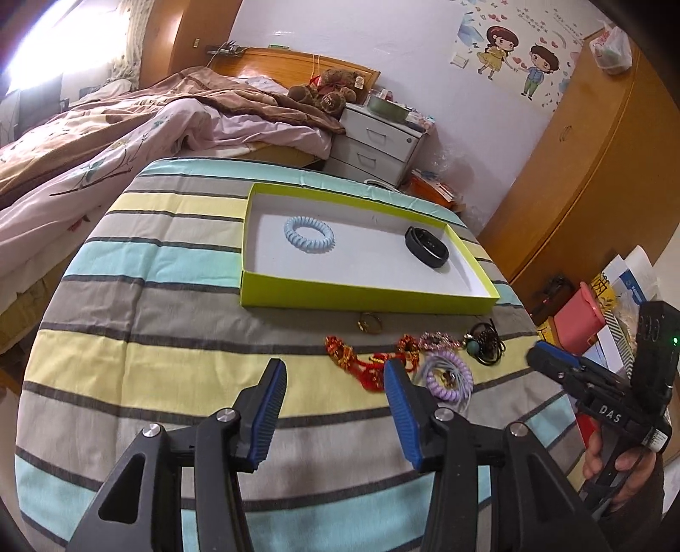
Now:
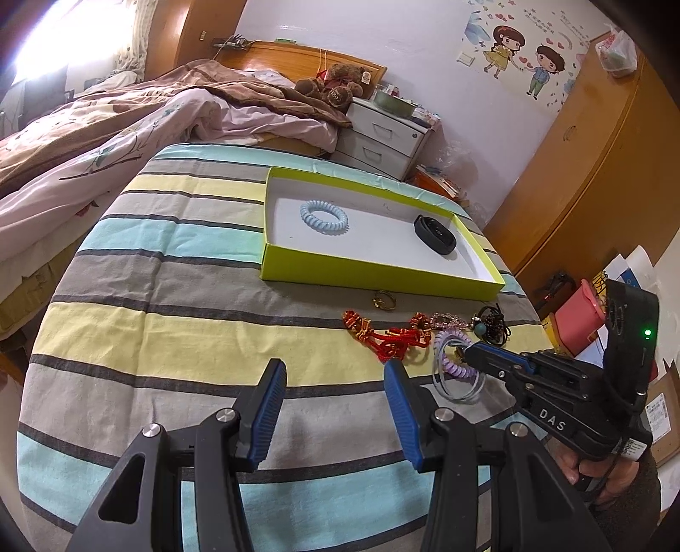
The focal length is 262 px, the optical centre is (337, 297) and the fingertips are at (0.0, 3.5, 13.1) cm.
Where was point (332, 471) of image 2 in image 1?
[312, 501]
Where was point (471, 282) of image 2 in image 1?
[464, 299]
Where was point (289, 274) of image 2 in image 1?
[268, 299]
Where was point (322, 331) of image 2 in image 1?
[303, 359]
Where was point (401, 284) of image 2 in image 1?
[388, 304]
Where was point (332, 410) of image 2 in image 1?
[312, 442]
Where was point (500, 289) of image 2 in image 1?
[495, 302]
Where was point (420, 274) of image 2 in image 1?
[408, 294]
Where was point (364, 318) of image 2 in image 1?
[347, 344]
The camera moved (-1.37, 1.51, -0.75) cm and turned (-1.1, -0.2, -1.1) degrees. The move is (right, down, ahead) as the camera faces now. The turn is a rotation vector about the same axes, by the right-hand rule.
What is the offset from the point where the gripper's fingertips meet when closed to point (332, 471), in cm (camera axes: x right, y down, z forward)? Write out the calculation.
In image 1: (312, 501)
Lens distortion: too large to triangulate
Depth ≈ 12.5 cm
Right of the camera ≈ -0.3 cm
Down from the camera ≈ 9.9 cm
From the fingertips = (right, down, depth) - fingertips = (-0.3, 9.9, 12.5) - (0.0, 3.5, 13.1) = (-0.3, 6.4, -0.6) cm
Between the fingers? no
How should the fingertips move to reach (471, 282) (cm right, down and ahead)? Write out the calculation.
In image 1: (464, 299)
Lens distortion: too large to triangulate
Depth ≈ 25.1 cm
Right of the camera ≈ 14.3 cm
Down from the camera ≈ -1.6 cm
From the fingertips = (right, down, depth) - fingertips = (14.3, -1.6, 25.1) - (0.0, 3.5, 13.1) = (14.3, -5.1, 12.0) cm
Between the fingers? no
